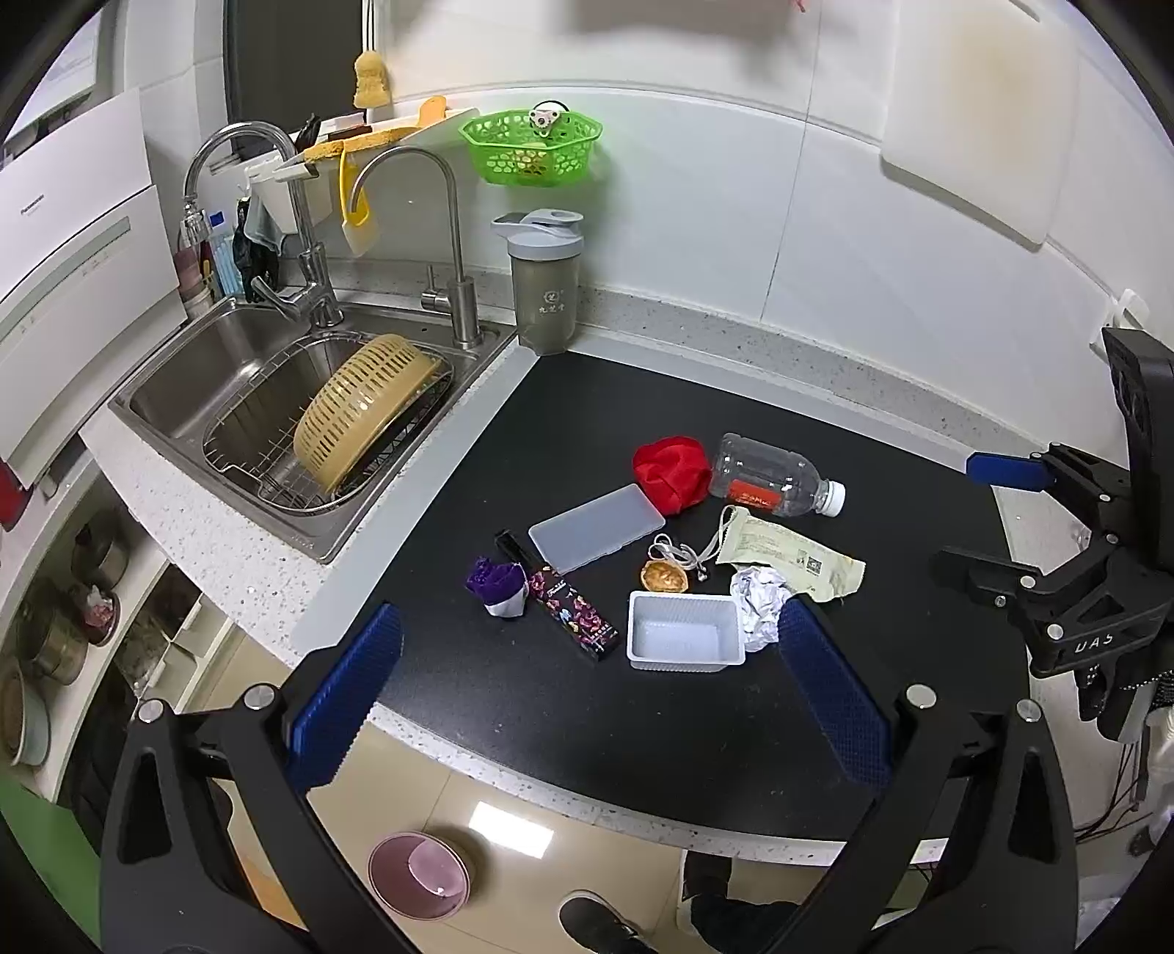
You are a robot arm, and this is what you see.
* **Euclidean distance the steel sink located at (221, 382) to the red cloth located at (672, 472):** 95 centimetres.
* **far object the purple wrapper located at (500, 585) vs the flat translucent lid:** The flat translucent lid.
* **deeper object, the dark wrapper located at (569, 613) vs the yellow colander:** The yellow colander.
* **proximity winner the steel sink vs the nutshell:** The nutshell.
* **the red cloth est. width:** 6 centimetres.
* **the flat translucent lid width across:** 5 centimetres.
* **nearest to cam (the grey shaker cup|the red cloth):** The red cloth.
